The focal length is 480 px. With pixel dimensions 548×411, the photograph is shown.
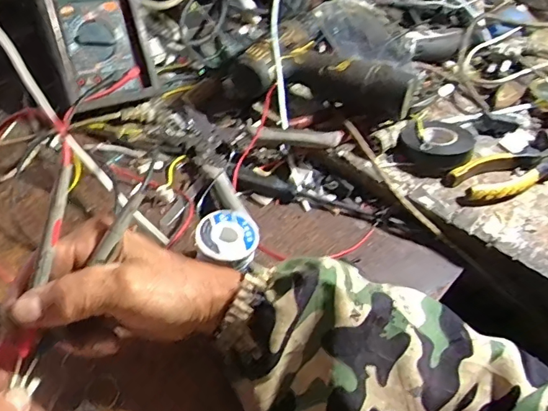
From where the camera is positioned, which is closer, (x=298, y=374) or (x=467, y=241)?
(x=298, y=374)

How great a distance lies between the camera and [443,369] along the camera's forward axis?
330 millimetres

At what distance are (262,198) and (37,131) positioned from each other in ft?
0.861

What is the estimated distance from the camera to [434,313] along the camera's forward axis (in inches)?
14.33

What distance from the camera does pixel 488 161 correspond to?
1.747ft

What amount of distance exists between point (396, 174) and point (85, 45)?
36.5cm

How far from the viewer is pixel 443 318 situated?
0.361 metres

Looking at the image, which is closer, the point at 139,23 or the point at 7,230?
the point at 7,230

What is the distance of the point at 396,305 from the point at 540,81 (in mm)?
436

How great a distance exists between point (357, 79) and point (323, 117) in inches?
2.72

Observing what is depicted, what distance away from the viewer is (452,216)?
488 millimetres

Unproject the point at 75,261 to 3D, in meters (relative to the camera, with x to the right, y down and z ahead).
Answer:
(-0.118, 0.033, 0.281)

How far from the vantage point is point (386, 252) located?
0.486m

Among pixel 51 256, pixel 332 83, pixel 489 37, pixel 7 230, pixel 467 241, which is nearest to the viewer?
pixel 51 256

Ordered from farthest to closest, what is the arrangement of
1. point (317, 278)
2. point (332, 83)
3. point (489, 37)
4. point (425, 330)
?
point (489, 37), point (332, 83), point (425, 330), point (317, 278)

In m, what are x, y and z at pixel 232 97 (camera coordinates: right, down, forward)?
(-0.054, -0.139, 0.620)

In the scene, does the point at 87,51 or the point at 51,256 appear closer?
the point at 51,256

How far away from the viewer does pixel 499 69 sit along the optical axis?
678mm

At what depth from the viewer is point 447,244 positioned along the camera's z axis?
0.489m

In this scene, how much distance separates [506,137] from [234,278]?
415 millimetres

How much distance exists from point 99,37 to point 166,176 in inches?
6.99

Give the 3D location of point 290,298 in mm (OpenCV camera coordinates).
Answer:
(10, 59, 311)

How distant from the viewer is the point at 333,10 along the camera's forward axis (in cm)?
67.1
